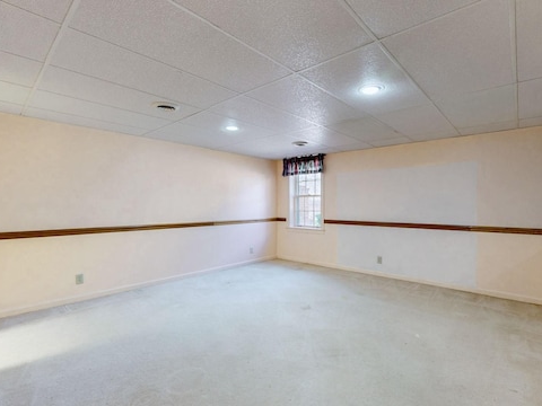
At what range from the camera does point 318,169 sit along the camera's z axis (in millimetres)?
5346

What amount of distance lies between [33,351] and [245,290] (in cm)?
213

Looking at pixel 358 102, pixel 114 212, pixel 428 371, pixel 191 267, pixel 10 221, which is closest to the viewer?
pixel 428 371

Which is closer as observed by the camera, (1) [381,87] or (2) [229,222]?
(1) [381,87]

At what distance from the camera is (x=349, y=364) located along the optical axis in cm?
215

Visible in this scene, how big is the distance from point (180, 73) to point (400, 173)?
3.49m

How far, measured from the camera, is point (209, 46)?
5.78 feet

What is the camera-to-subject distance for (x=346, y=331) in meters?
2.71

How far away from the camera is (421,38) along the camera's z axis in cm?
158

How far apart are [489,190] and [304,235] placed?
10.1 ft

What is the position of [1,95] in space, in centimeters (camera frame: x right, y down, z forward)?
(-227, -92, 271)

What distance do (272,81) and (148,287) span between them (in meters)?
3.32

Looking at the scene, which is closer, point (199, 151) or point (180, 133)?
point (180, 133)

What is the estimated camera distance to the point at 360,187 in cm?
490

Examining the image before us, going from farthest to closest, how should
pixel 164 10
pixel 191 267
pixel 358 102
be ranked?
1. pixel 191 267
2. pixel 358 102
3. pixel 164 10

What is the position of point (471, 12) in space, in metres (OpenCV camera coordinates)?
(0.96, -0.91, 1.36)

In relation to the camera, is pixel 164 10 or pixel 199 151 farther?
pixel 199 151

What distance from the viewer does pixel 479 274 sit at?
12.1ft

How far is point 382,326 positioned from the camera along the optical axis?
2780 millimetres

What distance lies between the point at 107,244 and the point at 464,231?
183 inches

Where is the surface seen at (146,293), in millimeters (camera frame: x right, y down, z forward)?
(-1574, 1157, 3934)

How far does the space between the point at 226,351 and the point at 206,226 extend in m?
2.78

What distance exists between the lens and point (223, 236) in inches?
205
